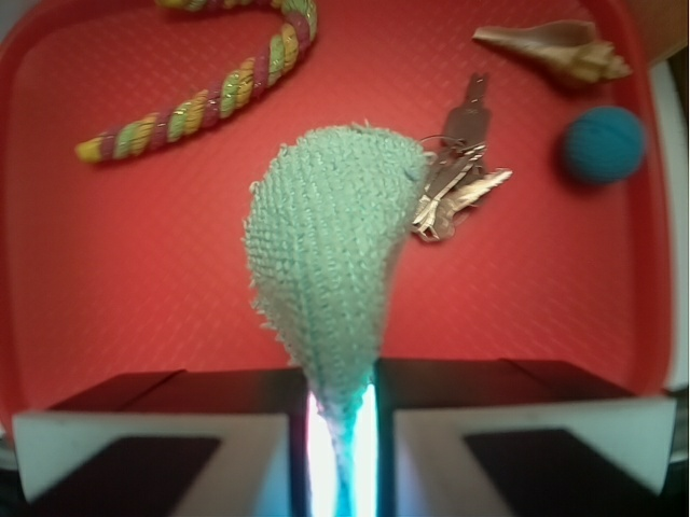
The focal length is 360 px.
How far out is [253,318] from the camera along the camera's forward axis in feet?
0.666

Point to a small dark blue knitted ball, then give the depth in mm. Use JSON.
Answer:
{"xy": [602, 143], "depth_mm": 174}

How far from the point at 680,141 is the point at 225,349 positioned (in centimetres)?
31.4

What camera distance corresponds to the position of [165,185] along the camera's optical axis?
20.2cm

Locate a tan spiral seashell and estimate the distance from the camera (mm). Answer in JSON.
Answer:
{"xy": [554, 51], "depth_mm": 190}

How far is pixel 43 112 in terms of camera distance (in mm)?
201

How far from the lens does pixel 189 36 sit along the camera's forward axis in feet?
0.659

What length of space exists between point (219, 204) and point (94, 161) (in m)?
0.078

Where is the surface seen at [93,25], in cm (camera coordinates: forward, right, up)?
(20.0, -14.5, 14.7)

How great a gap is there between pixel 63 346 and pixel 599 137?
12.69 inches

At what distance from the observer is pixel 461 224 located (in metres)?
0.202

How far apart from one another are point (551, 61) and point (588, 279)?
0.128 metres

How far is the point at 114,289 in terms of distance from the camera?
0.202m

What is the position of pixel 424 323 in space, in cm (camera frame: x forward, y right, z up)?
(20.1, 5.5, -3.4)

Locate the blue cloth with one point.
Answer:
[329, 253]

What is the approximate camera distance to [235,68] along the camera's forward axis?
0.657 ft

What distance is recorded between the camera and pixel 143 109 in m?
0.202
